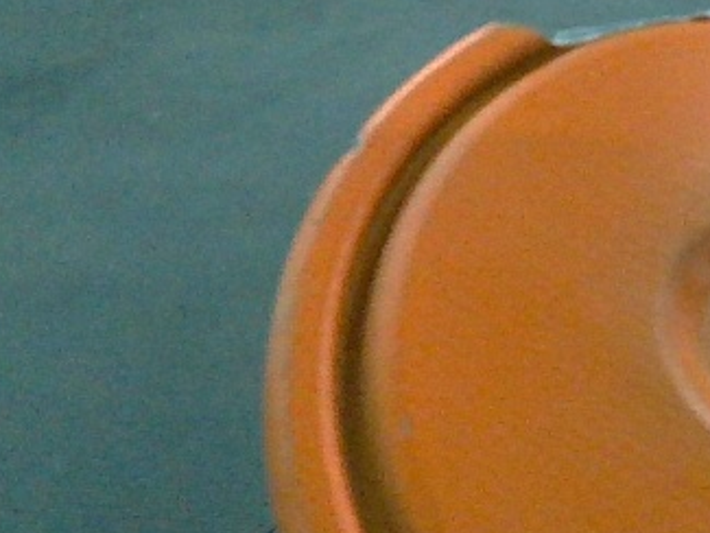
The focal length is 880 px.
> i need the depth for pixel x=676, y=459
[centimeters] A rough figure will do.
6 centimeters from the camera.
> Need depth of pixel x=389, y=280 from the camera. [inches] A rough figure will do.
About 3 inches.
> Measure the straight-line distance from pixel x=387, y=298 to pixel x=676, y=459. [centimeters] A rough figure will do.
approx 3 centimeters
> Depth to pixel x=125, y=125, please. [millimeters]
The depth is 699 millimeters.
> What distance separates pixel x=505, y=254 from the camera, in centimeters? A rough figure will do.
That's 7 centimeters.
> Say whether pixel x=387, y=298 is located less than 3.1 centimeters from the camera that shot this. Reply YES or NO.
NO.
